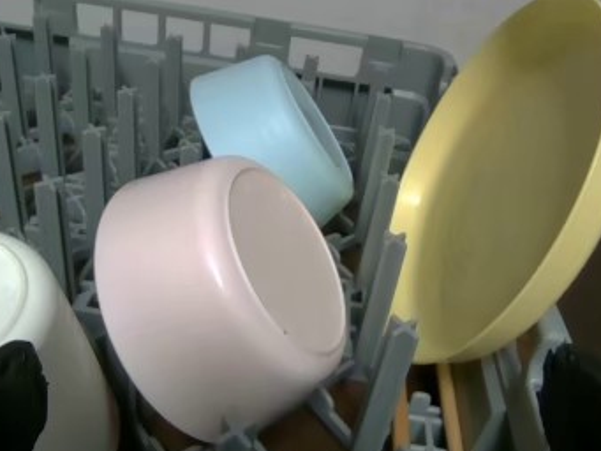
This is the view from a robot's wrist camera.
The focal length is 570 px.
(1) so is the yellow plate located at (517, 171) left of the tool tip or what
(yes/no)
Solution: No.
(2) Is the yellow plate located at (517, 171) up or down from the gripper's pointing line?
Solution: Down.
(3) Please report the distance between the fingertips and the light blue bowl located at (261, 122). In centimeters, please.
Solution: 20.8 cm.
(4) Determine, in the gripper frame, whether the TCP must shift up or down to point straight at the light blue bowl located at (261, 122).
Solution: Down.
